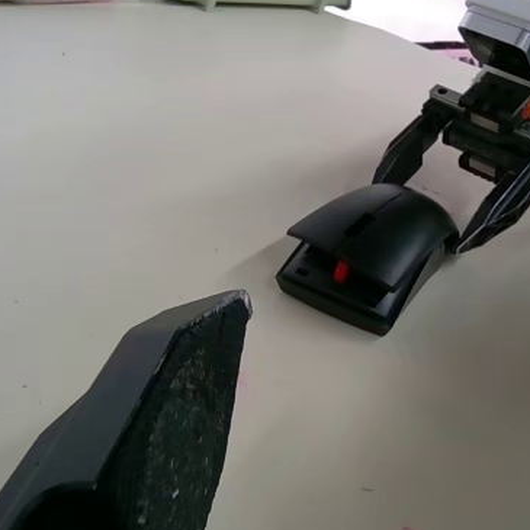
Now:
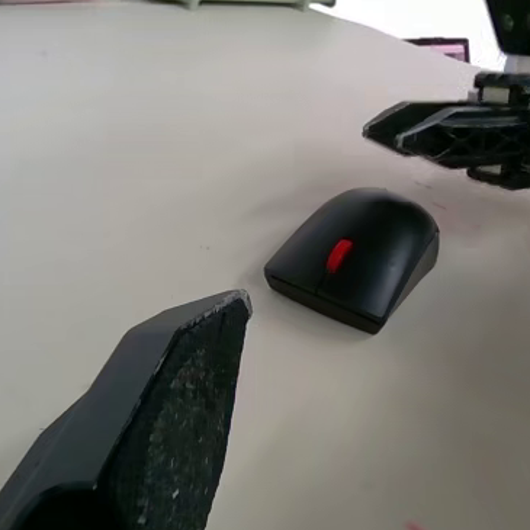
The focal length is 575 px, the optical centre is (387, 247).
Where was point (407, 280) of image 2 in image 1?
[415, 280]
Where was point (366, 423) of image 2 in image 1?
[369, 422]
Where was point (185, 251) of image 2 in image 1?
[194, 249]
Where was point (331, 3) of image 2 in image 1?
[346, 6]
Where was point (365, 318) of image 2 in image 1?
[371, 318]
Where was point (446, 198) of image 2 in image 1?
[457, 195]
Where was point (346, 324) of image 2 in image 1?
[351, 324]
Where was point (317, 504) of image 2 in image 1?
[318, 502]
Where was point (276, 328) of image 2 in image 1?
[284, 328]
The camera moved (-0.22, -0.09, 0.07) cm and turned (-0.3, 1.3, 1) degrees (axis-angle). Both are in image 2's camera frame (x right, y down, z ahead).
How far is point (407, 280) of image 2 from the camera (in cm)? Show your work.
Same point in image 1: (415, 280)
Lens distortion: small
With the camera's turn undone = (415, 280) rotated by (0.3, -1.3, -1) degrees = (402, 277)
Disparity in x = 402 - 407 = -5 px, too small to triangulate
Estimated depth ≈ 25.3 cm
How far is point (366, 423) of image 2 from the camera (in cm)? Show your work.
Same point in image 1: (369, 422)
Lens distortion: small
With the camera's turn undone = (369, 422) rotated by (0.3, -1.3, -1) degrees = (359, 419)
Disparity in x = 359 - 366 = -7 px, too small to triangulate
Estimated depth ≈ 19.1 cm
